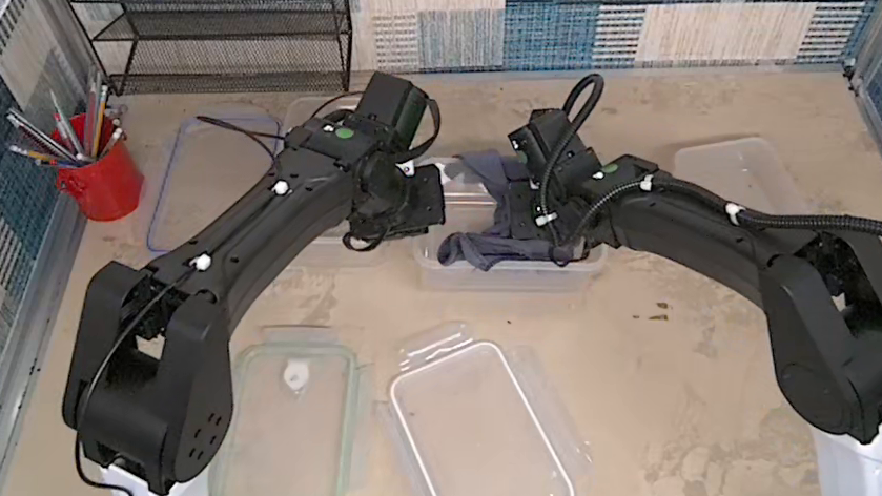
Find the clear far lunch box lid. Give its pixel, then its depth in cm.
(488, 448), 87.6 cm
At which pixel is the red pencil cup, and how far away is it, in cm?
(106, 187), 102.6 cm
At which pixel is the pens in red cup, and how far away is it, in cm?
(82, 150), 104.2 cm
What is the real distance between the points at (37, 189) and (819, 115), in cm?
112.3
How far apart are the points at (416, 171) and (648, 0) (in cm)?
52.8
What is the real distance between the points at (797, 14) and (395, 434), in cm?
84.0
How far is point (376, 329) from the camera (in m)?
0.954
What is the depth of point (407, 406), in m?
0.902
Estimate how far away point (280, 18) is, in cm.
118.3
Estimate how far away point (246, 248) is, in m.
0.554
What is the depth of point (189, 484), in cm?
53.1
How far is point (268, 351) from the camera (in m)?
0.939
